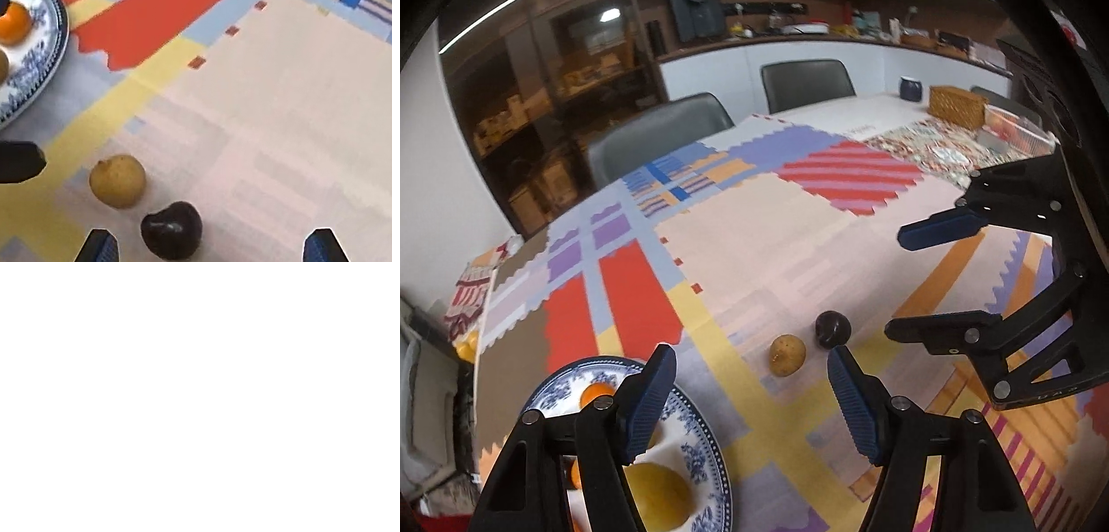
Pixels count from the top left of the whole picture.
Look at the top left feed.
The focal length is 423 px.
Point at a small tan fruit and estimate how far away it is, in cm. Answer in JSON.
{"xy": [118, 181], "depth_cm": 19.3}
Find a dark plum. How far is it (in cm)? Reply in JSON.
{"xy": [172, 228], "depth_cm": 18.2}
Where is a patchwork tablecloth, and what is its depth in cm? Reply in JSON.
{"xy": [341, 90], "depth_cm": 29.5}
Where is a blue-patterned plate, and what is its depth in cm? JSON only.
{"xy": [49, 48], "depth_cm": 25.6}
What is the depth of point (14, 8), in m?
0.25
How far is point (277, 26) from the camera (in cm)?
33.2
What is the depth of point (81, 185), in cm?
21.2
